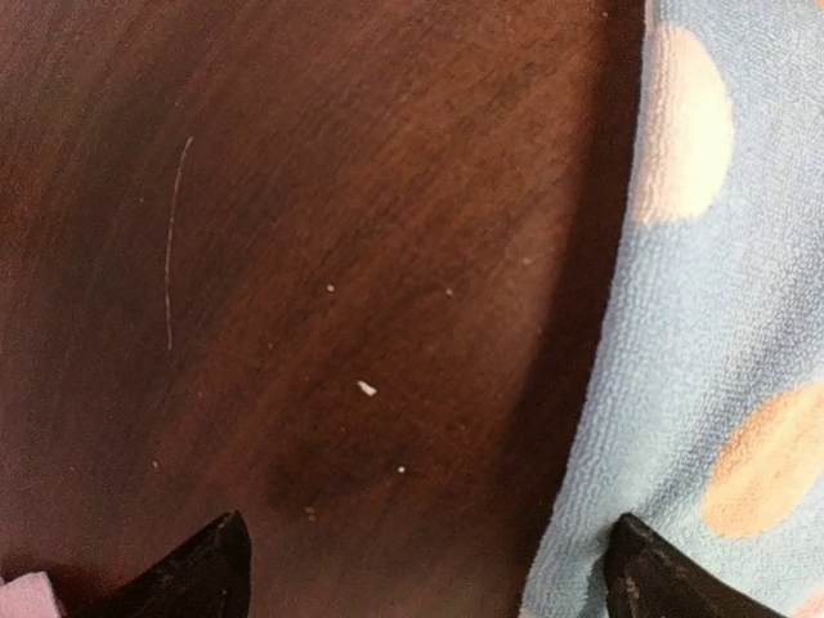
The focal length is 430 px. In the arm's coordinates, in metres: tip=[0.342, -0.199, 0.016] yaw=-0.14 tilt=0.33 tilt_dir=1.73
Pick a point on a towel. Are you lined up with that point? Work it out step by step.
Towel: pixel (699, 438)
Spot straight below the gripper: (431, 529)
Gap right in the image ≈ 0.065 m
Gap up in the image ≈ 0.026 m
Image right, in the arm's axes = (cos(yaw), sin(yaw)) = (cos(-0.14), sin(-0.14)) = (0.990, -0.140)
Image up, in the arm's axes = (-sin(yaw), cos(yaw)) = (0.140, 0.990)
Move = gap right · image right + gap up · image up = 0.065 · (0.990, -0.140) + 0.026 · (0.140, 0.990) = (0.068, 0.017) m
Goal = tip + move = (0.342, -0.199) + (0.068, 0.017) = (0.410, -0.182) m
Length of the move = √(0.068² + 0.017²) = 0.070 m
Lined up (within 0.02 m)? 0.070 ≥ 0.02, so no
